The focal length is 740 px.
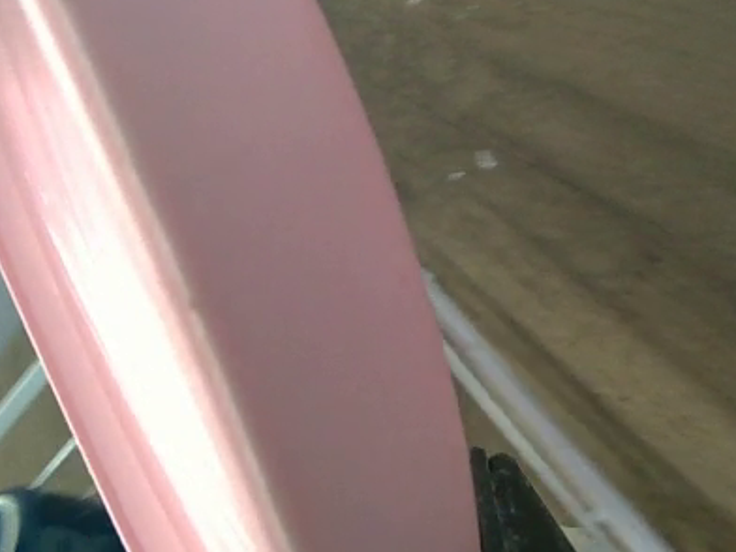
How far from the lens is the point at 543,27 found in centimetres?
41.2

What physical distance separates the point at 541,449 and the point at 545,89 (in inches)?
7.73

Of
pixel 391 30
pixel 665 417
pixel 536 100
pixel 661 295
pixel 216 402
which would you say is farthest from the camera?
pixel 391 30

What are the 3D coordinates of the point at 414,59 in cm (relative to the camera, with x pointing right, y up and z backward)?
(3.1, 14.6, -48.6)

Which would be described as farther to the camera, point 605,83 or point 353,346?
point 605,83

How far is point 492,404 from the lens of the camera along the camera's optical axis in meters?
0.324

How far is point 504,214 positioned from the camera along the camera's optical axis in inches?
14.52

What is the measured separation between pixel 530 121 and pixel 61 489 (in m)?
0.413

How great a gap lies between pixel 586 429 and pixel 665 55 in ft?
0.610

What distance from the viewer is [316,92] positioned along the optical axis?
6.6 cm

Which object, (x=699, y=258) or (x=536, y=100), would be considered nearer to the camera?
(x=699, y=258)

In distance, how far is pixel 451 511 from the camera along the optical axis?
0.224ft

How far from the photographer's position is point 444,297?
14.64 inches

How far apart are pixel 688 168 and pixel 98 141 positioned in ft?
0.993

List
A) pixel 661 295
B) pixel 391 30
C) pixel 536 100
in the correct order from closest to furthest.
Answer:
1. pixel 661 295
2. pixel 536 100
3. pixel 391 30

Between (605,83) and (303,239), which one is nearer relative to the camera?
(303,239)

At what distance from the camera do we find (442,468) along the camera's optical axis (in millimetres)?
69

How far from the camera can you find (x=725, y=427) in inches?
9.95

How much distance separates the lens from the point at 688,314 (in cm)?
28.0

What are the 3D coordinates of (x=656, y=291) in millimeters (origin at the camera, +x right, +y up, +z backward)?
(118, -7, -293)

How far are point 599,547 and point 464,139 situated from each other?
0.234 m

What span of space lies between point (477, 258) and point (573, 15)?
0.501ft

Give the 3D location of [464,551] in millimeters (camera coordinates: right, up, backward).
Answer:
(9, -25, -69)
